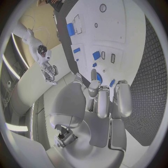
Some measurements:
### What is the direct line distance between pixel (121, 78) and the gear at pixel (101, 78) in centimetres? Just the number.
9.6

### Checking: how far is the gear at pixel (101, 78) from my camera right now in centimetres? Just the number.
21.3

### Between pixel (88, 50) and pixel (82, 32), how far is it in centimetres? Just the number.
7.3

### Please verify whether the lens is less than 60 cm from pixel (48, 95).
No

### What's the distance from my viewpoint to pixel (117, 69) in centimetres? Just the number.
12.6

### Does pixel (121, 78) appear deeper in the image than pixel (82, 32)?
No

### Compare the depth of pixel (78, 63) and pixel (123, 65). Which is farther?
pixel (78, 63)

